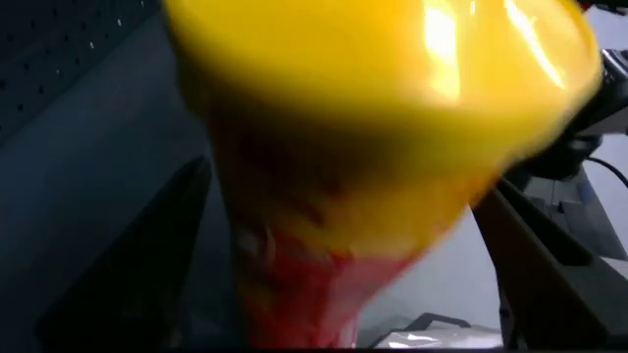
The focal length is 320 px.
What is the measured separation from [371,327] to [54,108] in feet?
1.102

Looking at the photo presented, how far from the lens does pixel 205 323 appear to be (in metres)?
0.201

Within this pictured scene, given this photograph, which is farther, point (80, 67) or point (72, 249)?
point (80, 67)

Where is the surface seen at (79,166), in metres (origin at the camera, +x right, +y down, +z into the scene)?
(-0.189, -0.014, 0.259)

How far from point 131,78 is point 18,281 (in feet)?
0.701

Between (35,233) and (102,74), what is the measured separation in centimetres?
18.8

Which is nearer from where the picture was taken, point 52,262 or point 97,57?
point 52,262

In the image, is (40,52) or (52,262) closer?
(52,262)

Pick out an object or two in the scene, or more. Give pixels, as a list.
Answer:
- red can [373,117]

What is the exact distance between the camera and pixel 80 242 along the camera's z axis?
0.726ft

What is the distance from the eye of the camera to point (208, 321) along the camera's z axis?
20.1cm

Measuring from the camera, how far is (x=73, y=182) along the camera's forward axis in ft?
0.813

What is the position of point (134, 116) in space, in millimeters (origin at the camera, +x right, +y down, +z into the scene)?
(-167, -63, 299)

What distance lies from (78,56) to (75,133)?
99 millimetres

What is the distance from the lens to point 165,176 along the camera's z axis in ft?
0.858

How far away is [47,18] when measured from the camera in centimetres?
28.2

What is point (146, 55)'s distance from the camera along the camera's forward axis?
35.9 cm

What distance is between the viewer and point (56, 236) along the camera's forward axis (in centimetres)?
22.1
